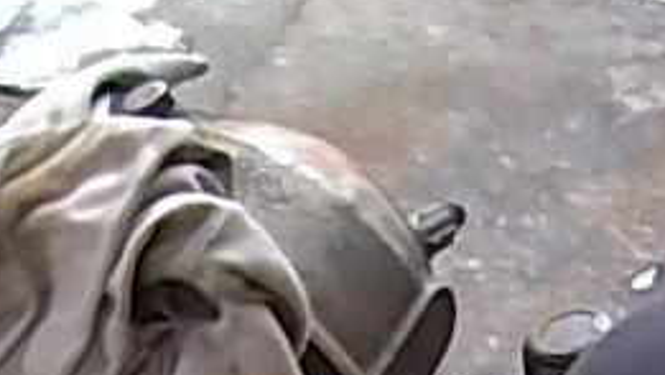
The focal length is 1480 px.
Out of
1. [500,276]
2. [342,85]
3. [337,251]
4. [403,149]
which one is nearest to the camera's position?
[337,251]

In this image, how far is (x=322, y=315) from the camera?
1.853 feet

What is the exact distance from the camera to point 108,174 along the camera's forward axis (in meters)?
0.477

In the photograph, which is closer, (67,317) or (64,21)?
(67,317)

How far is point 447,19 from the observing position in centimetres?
135.5

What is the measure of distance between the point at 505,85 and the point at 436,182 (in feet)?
0.513

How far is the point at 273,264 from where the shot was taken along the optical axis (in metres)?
0.463

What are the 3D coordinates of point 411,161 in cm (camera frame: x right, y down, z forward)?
(6.1, -2.0, 116.5)

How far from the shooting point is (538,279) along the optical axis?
3.462 feet

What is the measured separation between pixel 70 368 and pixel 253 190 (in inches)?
5.54

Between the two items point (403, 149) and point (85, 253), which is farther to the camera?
point (403, 149)

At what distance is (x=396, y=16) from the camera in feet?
4.476

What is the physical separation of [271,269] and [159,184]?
45 mm

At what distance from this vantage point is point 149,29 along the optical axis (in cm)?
138.8

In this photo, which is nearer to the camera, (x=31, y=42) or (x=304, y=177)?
(x=304, y=177)

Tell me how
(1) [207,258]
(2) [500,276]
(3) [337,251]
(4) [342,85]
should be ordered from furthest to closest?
1. (4) [342,85]
2. (2) [500,276]
3. (3) [337,251]
4. (1) [207,258]

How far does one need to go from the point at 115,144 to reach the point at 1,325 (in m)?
0.071

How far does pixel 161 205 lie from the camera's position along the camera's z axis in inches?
18.17

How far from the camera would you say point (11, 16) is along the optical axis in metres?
1.430

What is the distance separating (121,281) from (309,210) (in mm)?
137

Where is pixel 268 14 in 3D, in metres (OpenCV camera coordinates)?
(-0.060, -0.161, 1.387)

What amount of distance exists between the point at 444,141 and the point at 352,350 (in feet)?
2.083

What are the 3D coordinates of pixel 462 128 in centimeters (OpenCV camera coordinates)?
(10.4, -4.7, 120.6)
